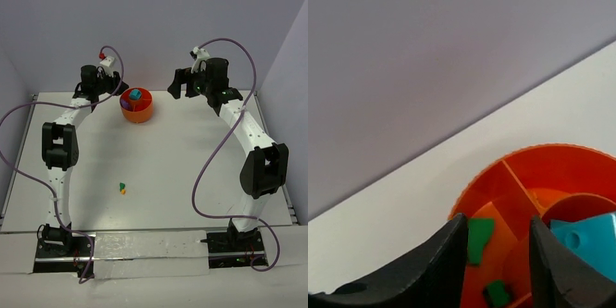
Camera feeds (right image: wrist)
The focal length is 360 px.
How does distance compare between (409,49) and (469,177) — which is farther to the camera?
(469,177)

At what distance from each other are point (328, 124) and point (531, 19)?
16.4cm

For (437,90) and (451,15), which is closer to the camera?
(451,15)

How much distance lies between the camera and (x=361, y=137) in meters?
0.25

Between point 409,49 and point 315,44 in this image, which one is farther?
point 409,49

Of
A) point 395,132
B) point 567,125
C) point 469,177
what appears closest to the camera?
point 395,132

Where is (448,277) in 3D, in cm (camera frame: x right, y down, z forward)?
(-0.4, 3.4, 9.9)

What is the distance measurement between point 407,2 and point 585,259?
14.9 cm

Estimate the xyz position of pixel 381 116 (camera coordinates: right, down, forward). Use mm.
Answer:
(-52, -24, 249)

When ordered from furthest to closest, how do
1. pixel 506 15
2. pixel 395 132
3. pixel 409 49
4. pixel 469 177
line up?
pixel 469 177
pixel 395 132
pixel 506 15
pixel 409 49

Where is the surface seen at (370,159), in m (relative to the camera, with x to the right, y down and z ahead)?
(-0.067, 0.005, 0.279)

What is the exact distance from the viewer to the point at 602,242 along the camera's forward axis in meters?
0.14

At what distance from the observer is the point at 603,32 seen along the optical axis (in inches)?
15.27

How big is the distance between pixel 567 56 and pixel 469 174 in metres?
0.17

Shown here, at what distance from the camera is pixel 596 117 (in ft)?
1.18

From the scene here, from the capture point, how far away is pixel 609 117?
363 millimetres

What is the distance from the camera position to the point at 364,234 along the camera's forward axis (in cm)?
28.3

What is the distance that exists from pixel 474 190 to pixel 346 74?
9.4 cm

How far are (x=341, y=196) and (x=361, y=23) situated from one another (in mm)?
153

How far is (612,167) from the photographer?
222 mm

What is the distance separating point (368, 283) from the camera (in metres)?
0.08

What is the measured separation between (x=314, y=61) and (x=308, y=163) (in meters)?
0.08

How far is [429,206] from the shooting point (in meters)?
0.30
